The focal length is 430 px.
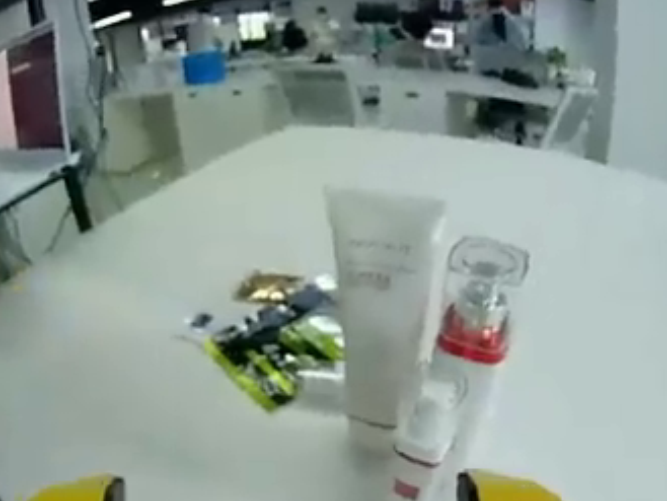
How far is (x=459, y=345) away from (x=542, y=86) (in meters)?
3.268

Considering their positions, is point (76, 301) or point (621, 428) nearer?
point (621, 428)

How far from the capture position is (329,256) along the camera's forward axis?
1.791ft

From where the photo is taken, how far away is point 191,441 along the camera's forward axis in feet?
0.968

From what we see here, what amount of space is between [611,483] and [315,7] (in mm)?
5300

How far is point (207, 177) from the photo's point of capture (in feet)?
2.878

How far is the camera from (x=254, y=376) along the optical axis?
356 mm

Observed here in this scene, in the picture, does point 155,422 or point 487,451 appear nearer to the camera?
point 487,451

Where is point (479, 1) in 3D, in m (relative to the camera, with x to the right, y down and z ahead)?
(1.658, -2.772, 3.999)

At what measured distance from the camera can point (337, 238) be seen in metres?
0.226

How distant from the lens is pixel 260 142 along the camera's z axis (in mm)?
1117

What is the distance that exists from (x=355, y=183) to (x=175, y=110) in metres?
2.518

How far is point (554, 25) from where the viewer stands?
12.488 ft

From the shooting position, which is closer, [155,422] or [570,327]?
[155,422]

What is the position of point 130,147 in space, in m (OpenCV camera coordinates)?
(-1.718, -0.930, 3.354)

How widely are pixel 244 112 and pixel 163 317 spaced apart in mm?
2389

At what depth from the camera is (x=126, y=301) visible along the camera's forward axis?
47.2 centimetres
